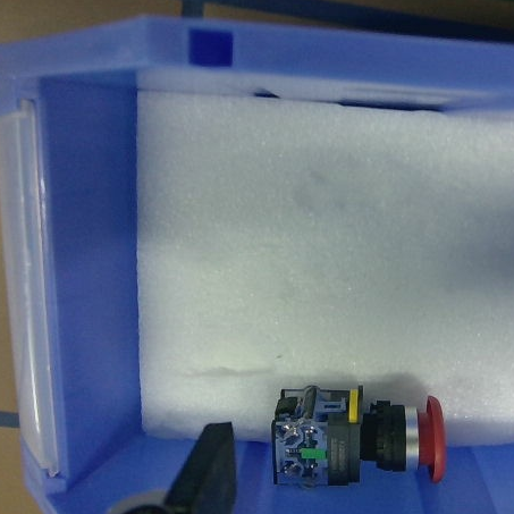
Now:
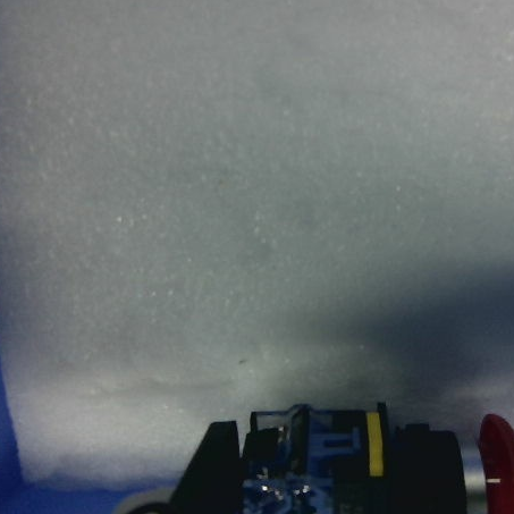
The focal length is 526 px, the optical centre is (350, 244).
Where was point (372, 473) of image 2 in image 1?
[350, 421]
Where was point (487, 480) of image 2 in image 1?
[419, 432]
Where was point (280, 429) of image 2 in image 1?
[299, 399]
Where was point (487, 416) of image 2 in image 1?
[428, 398]
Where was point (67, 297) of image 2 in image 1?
[182, 314]
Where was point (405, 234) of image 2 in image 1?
[377, 284]
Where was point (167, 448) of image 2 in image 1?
[231, 411]
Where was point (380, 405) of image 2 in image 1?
[360, 386]
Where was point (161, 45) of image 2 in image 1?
[245, 180]
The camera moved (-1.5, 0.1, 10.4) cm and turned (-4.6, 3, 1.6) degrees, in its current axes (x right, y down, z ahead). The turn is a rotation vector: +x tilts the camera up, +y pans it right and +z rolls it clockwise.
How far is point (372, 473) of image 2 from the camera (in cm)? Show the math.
Match in image 1: (350, 421)
Lens distortion: small
Corrected for the turn = (350, 421) rotated by (4.6, -3, -1.6) degrees = (327, 376)
Shift in y = 376 - 473 = -97 px
Pixels from centre = 376 - 244 = 132 px
Depth = (focal length * move down - pixels from centre * move ahead) / shift = (526 * 0.1 - 132 * 10.4) / (-97) = (52.6 - 1372.8) / (-97) = -1320.2 / (-97) = 13.6 cm
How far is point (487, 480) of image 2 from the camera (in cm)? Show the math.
Match in image 1: (419, 432)
Lens distortion: small
Corrected for the turn = (419, 432) rotated by (4.6, -3, -1.6) degrees = (394, 383)
Shift in y = 383 - 480 = -97 px
Pixels from centre = 383 - 244 = 139 px
Depth = (focal length * move down - pixels from centre * move ahead) / shift = (526 * 0.1 - 139 * 10.4) / (-97) = (52.6 - 1445.6) / (-97) = -1393 / (-97) = 14.4 cm
